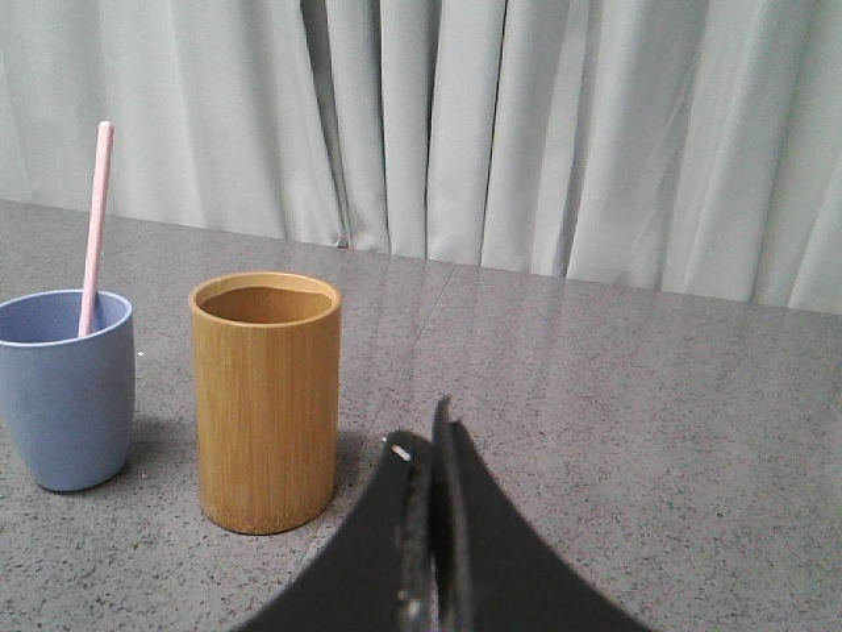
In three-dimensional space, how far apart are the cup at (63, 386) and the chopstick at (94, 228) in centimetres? 9.3 cm.
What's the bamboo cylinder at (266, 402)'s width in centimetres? 7.6 cm.
